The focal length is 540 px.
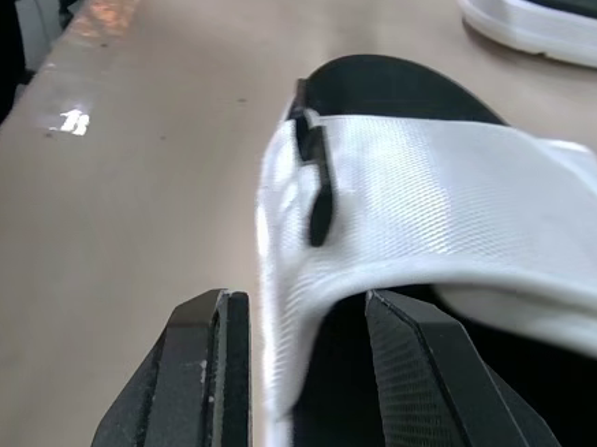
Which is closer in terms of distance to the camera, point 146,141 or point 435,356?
point 435,356

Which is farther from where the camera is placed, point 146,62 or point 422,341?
point 146,62

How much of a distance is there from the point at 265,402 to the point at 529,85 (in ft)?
0.835

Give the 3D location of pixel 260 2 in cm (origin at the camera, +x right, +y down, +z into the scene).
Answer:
(-2.3, -12.7, 31.4)

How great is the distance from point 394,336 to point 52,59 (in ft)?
0.727

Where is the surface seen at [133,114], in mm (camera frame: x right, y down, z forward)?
(-71, -46, 225)

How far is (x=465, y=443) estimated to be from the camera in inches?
2.40

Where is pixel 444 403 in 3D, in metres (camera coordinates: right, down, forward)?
(0.018, 0.022, 0.066)

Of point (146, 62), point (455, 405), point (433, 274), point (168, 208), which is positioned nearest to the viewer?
point (455, 405)

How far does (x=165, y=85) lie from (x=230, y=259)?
0.342 ft

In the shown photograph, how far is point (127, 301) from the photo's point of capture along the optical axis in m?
0.162

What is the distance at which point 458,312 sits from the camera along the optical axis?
111mm

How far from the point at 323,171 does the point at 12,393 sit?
100mm

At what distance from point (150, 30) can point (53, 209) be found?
13.2cm

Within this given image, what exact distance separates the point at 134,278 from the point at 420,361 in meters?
0.117

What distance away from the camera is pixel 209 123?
23.0 cm

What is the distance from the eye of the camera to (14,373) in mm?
138

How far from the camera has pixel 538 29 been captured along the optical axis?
304 millimetres

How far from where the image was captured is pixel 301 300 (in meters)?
0.105

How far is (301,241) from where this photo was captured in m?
0.117

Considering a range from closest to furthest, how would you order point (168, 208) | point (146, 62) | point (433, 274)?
point (433, 274) → point (168, 208) → point (146, 62)

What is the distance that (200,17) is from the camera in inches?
11.45

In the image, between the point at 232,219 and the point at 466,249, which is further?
the point at 232,219
